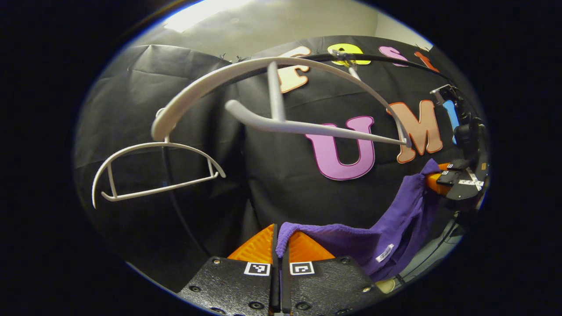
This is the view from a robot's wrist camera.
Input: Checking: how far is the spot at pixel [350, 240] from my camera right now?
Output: approximately 12.7 centimetres
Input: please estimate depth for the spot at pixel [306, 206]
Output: approximately 59.9 centimetres
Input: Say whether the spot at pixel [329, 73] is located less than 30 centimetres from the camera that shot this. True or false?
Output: false
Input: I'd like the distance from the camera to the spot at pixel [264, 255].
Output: approximately 7.8 centimetres
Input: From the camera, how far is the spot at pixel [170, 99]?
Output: approximately 36.0 centimetres
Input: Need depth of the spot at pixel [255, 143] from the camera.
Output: approximately 70.7 centimetres
